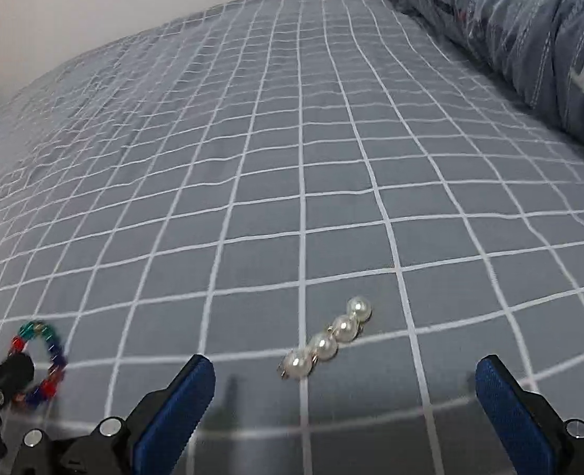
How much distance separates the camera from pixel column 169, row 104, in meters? 0.408 m
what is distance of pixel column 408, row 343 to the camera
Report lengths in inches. 5.1 in
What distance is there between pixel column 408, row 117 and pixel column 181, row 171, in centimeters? 22.0 cm
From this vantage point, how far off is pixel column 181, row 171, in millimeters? 273 mm
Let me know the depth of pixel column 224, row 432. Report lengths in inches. 4.5 in
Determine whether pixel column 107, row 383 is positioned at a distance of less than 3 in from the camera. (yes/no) No
